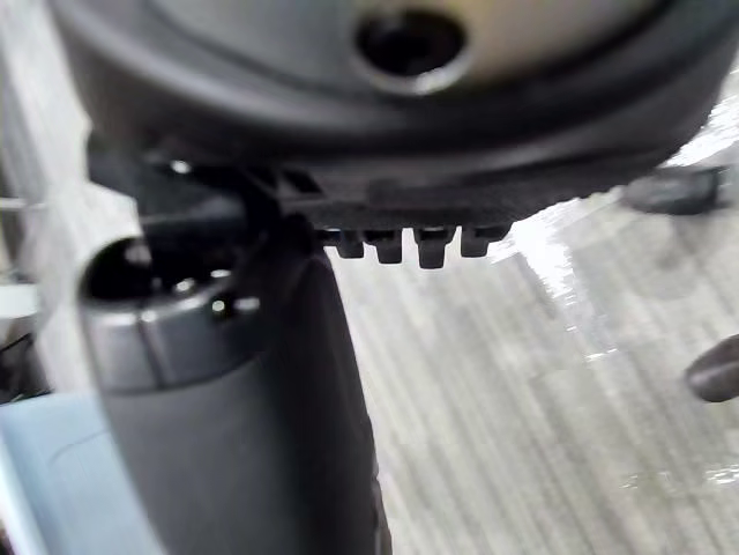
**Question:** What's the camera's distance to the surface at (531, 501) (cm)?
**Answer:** Approximately 72.9 centimeters.

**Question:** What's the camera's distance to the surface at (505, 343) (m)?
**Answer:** Estimated at 0.671 meters.

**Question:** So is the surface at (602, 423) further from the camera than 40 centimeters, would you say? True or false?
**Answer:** True

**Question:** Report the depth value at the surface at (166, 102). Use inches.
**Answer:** Estimated at 1.7 inches.

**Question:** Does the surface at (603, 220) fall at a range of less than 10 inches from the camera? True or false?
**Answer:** False

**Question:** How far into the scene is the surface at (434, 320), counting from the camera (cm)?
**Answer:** Maybe 73.2 centimeters.

